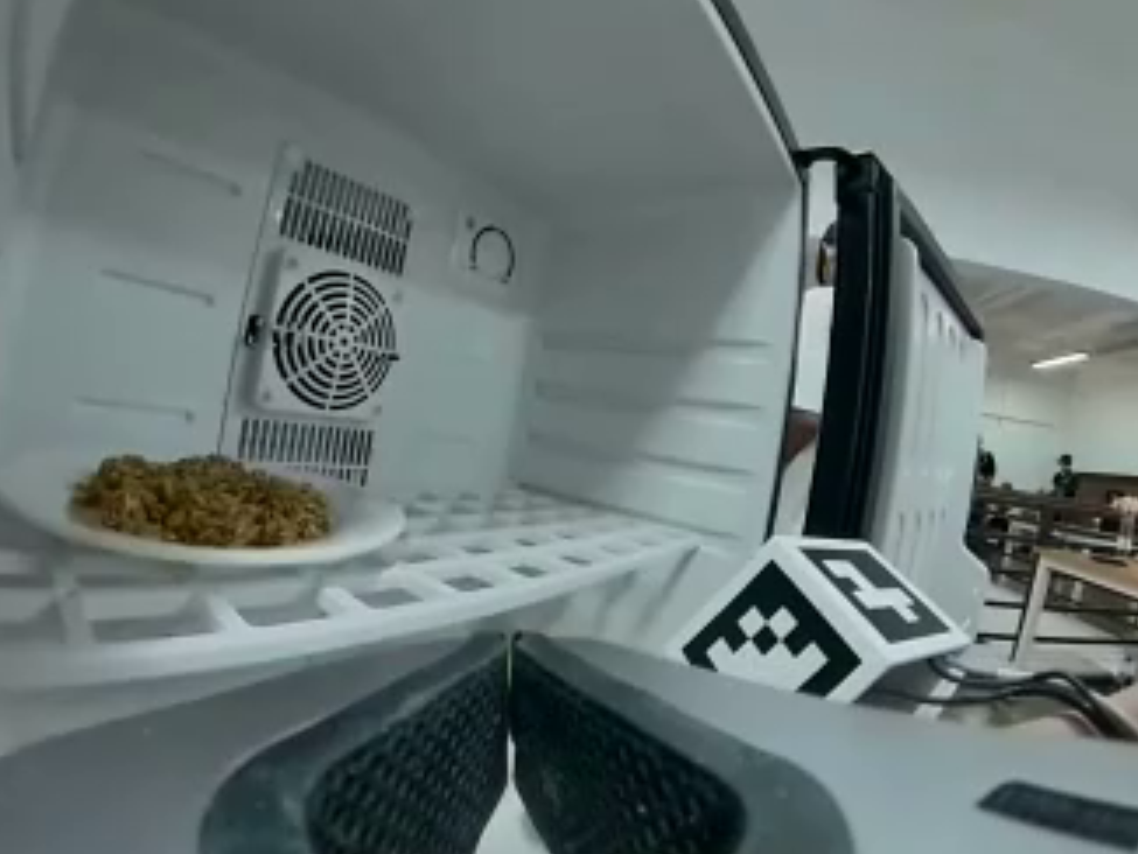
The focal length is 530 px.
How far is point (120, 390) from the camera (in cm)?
21.9
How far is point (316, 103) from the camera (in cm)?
27.7
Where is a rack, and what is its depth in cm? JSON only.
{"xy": [467, 547], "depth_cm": 22.2}
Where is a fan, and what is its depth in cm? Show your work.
Position in the image: (334, 337)
Opposite edges: (334, 271), (334, 411)
Apparent size = 411 - 271 = 140 px
Actual size ≈ 8.1 cm
Depth = focal length × actual size / apparent size = 530 × 8.1 / 140 = 30.7 cm
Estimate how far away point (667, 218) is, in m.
0.357
